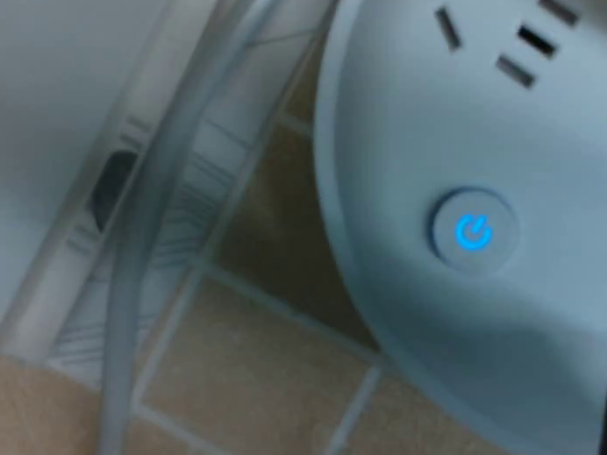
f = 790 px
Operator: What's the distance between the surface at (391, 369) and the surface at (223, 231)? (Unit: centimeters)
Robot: Estimated: 5.1 cm.
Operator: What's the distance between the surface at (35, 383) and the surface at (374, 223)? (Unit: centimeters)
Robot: Estimated: 10.1 cm.
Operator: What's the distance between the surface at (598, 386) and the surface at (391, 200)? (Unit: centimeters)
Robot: Estimated: 5.3 cm.
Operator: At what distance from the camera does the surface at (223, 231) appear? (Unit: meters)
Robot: About 0.187 m from the camera.
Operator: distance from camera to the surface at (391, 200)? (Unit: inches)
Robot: 5.9 in.
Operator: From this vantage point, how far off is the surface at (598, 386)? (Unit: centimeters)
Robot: 14.7 cm.
